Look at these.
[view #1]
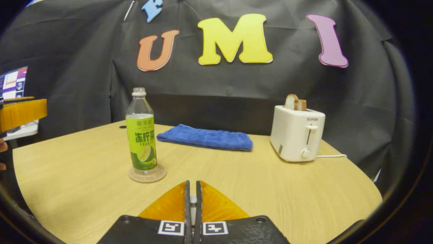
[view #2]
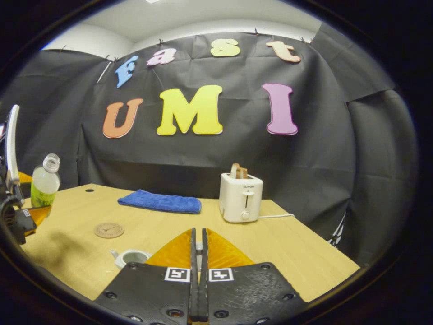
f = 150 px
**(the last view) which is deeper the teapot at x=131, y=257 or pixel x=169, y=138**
Pixel x=169, y=138.

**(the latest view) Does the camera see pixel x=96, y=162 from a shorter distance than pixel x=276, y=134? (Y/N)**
N.

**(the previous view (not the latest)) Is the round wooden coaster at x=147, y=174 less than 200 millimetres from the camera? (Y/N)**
N.

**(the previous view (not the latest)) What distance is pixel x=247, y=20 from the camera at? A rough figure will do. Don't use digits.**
Five hundred thirty millimetres.

